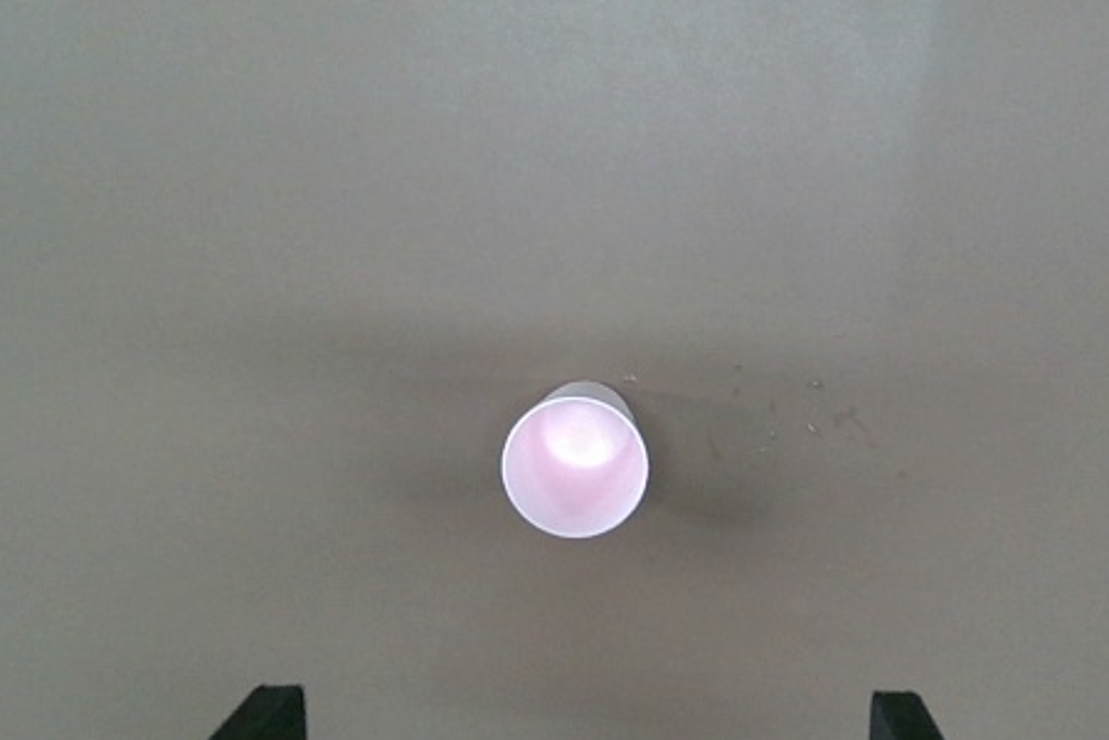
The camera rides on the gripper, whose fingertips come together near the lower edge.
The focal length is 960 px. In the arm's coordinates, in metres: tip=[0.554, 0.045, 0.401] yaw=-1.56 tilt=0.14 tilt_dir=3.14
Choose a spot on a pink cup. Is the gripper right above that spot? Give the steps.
Pink cup: at (577, 464)
Spot straight below the gripper: (636, 302)
Gap right in the picture ≈ -0.038 m
Gap up in the picture ≈ -0.098 m
Picture right, in the arm's axes = (cos(yaw), sin(yaw)) = (cos(-1.56), sin(-1.56)) = (0.011, -1.000)
Picture up, in the arm's axes = (-sin(yaw), cos(yaw)) = (1.000, 0.011)
Move = gap right × picture right + gap up × picture up = -0.038 × (0.011, -1.000) + (-0.098) × (1.000, 0.011) = (-0.098, 0.037) m
Goal = tip + move = (0.554, 0.045) + (-0.098, 0.037) = (0.456, 0.082) m
Distance to move = √((-0.098)² + 0.037²) = 0.105 m
Lined up (within 0.02 m)? 0.105 ≥ 0.02, so no
